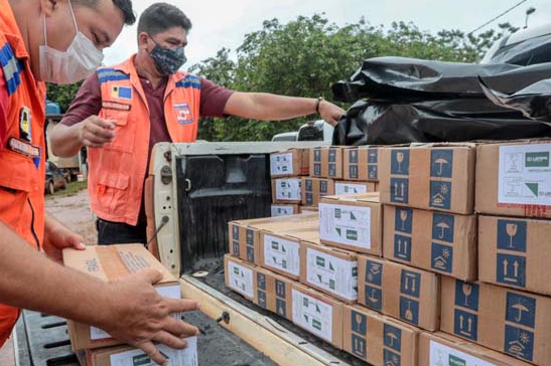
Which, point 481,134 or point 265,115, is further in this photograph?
point 265,115

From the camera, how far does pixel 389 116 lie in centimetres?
234

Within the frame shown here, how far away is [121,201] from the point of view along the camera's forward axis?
3.02m

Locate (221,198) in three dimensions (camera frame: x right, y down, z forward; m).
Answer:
(-0.34, 0.10, 3.04)

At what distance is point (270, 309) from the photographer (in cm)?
235

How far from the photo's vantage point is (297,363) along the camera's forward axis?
1841 mm

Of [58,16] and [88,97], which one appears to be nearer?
[58,16]

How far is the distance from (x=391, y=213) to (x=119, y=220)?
73.6 inches

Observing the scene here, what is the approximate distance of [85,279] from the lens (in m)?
1.09

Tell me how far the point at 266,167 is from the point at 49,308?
7.61ft

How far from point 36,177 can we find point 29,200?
0.21 ft

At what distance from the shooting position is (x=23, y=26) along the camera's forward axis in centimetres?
131

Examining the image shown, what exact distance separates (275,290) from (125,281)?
46.0 inches

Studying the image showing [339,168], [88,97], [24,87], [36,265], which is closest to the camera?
[36,265]

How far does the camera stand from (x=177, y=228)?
2.85m

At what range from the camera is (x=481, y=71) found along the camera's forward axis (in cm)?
179

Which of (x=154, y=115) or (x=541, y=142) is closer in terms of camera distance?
(x=541, y=142)

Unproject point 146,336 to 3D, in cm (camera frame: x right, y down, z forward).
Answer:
(-35, 41, 128)

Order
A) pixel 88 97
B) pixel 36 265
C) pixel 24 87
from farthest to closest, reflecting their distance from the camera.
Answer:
pixel 88 97 → pixel 24 87 → pixel 36 265

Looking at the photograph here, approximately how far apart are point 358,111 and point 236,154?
843mm

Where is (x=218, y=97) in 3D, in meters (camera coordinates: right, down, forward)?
(-0.41, -0.59, 3.48)

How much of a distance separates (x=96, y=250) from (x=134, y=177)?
95 cm

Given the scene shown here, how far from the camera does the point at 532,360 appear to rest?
1.40m
